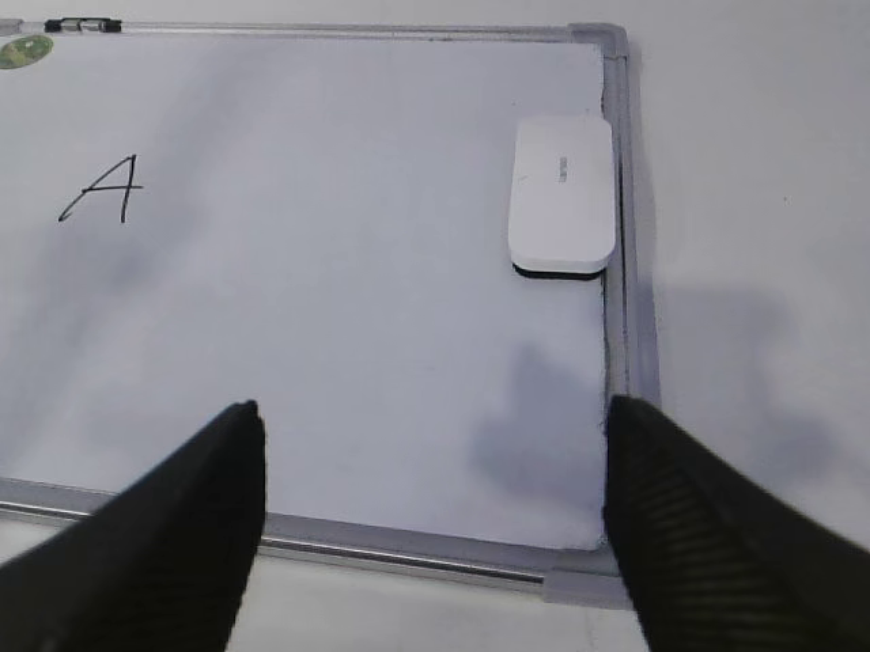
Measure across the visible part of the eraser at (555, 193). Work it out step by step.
Real span ≈ 6.3 cm
Edges: (511, 193), (615, 193)
Apparent span = 615 - 511 = 104 px
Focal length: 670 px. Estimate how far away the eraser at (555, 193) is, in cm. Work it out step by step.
Distance = focal length * real span / apparent span = 670 * 6.3 / 104 = 40.6 cm
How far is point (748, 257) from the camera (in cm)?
41.3
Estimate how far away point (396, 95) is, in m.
0.530
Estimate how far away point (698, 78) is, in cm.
52.7
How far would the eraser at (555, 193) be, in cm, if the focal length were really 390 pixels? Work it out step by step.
Distance = focal length * real span / apparent span = 390 * 6.3 / 104 = 23.6 cm
